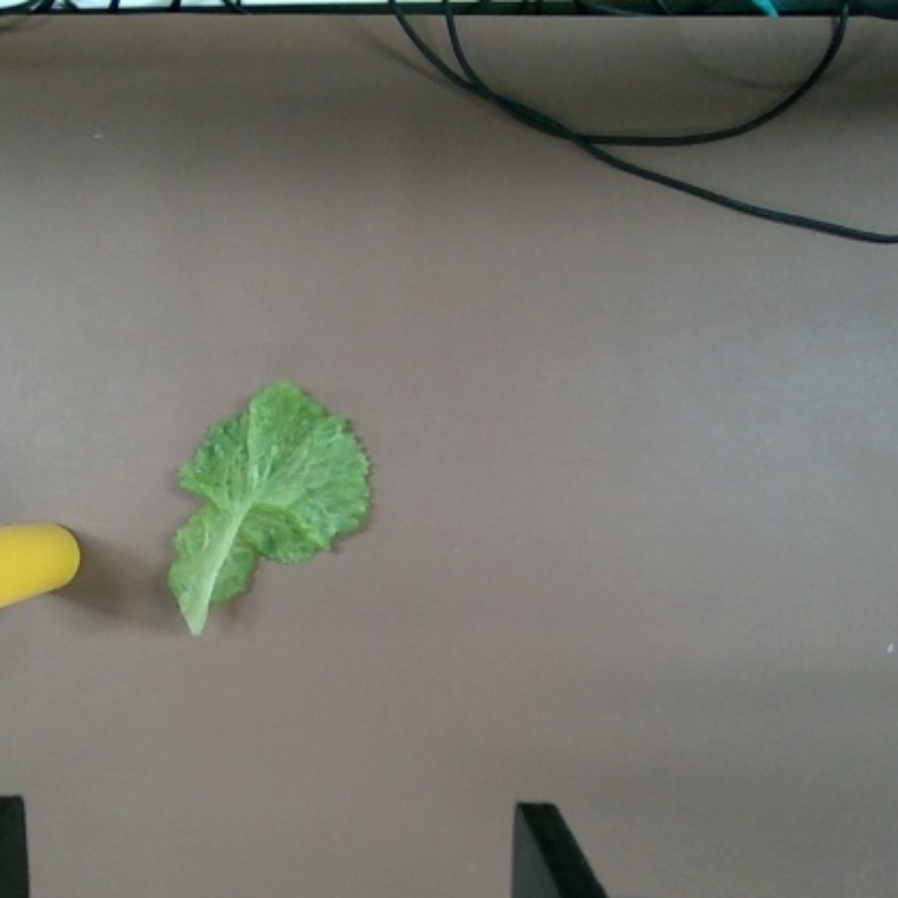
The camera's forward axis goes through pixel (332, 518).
Prompt: Give me the position of the leaf, taking the gripper's closed fingertip point as the reference, in cm along the camera axes (x right, y down, z forward).
Response: [-2.7, -9.0, 39.3]

